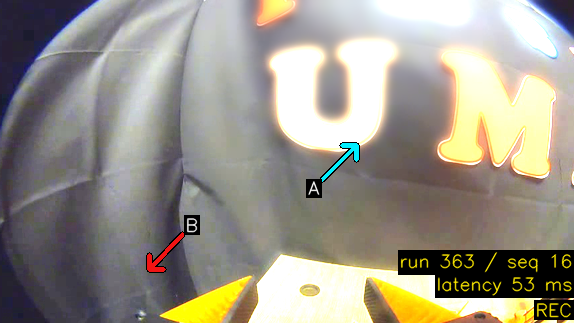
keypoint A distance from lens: 50.1 centimeters
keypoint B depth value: 45.9 centimeters
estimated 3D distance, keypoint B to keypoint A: 70.6 centimeters
